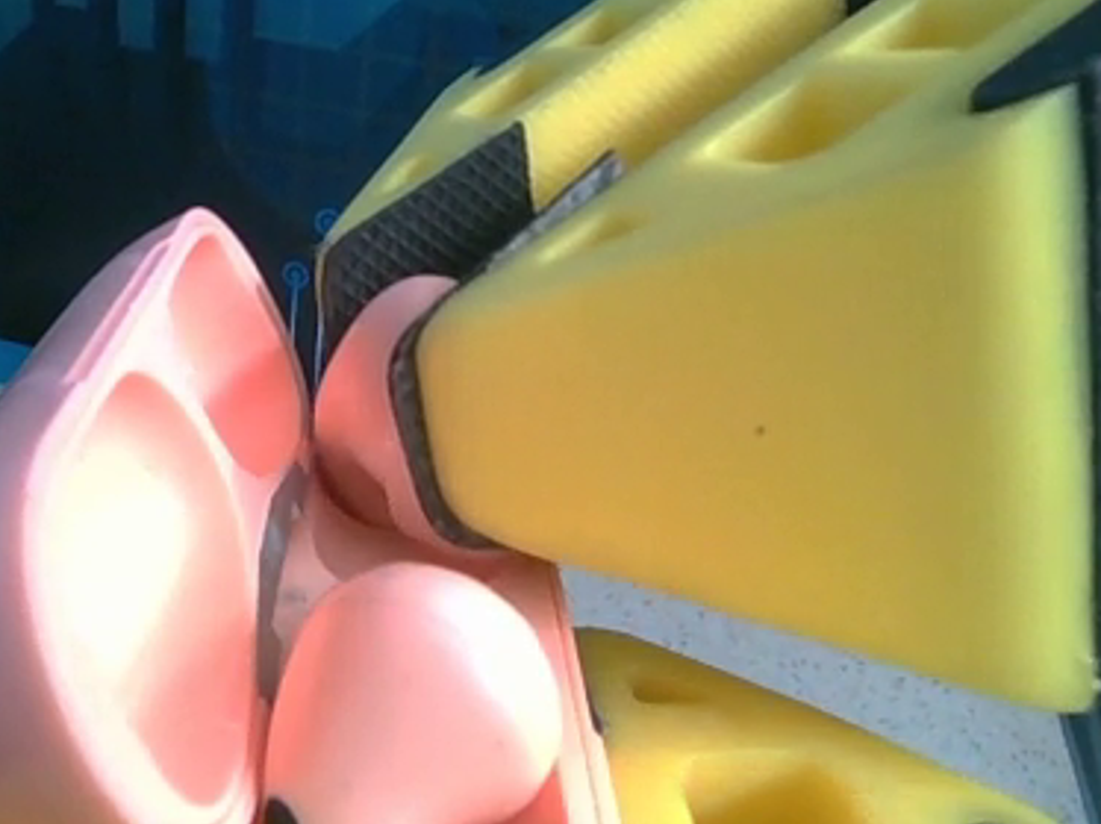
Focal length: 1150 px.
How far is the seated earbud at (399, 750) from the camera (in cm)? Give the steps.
Actual size: about 1.4 cm
Edge pixels: (269, 725), (546, 780)
Apparent size = sqrt((546 - 269)^2 + (780 - 725)^2) = 282 px
Distance = focal length * actual size / apparent size = 1150 * 1.4 / 282 = 5.7 cm
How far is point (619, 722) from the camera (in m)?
0.068
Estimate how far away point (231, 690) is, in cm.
6.3
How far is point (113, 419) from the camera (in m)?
0.065
